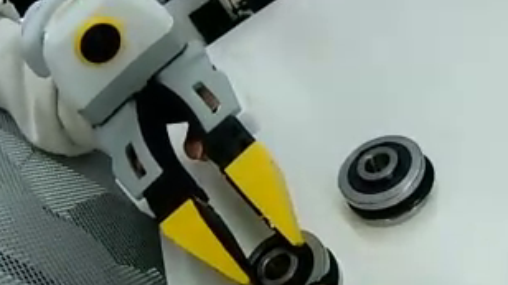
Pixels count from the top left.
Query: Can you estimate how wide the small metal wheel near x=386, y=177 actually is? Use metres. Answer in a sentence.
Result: The breadth of the small metal wheel near x=386, y=177 is about 0.04 m.
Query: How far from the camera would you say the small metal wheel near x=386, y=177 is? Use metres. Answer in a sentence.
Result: In this image, the depth of the small metal wheel near x=386, y=177 is roughly 0.15 m.
